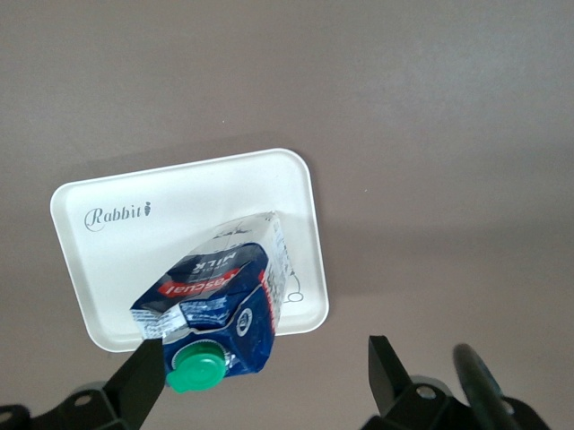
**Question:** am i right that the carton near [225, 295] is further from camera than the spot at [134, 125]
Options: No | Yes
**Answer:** No

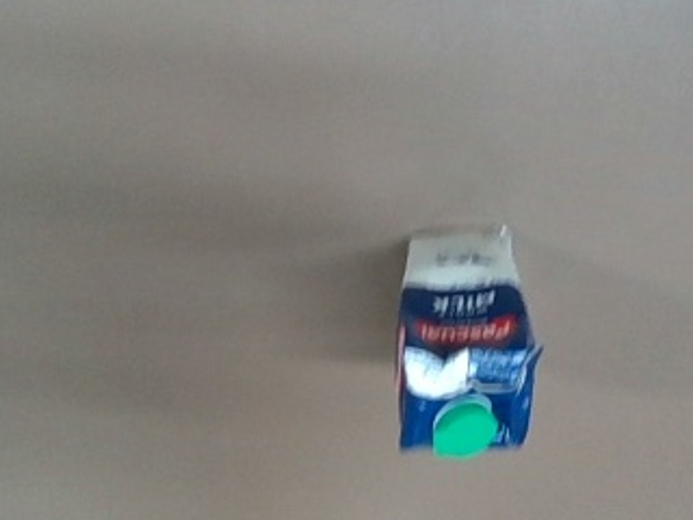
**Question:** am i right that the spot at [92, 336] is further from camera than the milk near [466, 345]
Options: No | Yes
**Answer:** Yes

